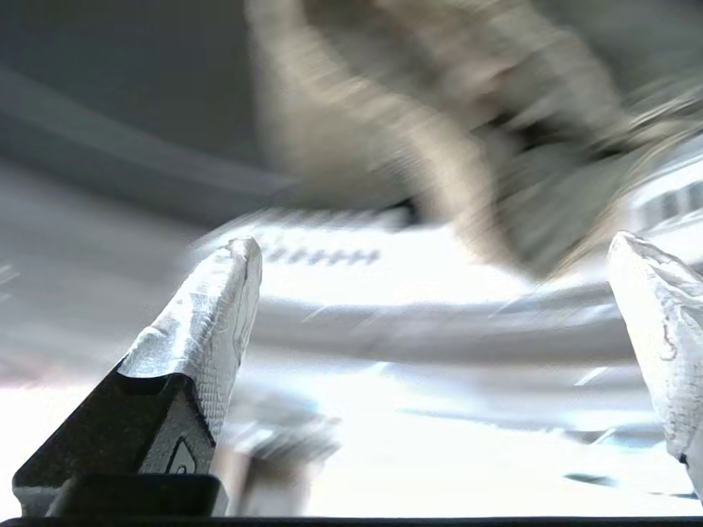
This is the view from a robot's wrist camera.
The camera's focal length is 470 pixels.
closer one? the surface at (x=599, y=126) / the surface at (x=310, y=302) I'd say the surface at (x=599, y=126).
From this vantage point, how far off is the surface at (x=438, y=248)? Roughly 0.216 m from the viewpoint.
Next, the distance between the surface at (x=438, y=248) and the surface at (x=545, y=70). roughly 0.086 m
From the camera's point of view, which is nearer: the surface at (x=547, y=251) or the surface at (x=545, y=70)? Pretty sure it's the surface at (x=545, y=70).
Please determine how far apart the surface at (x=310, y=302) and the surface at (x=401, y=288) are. roughly 0.046 m
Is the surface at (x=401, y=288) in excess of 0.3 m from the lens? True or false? False.
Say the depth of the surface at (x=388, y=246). It's 0.228 m away.
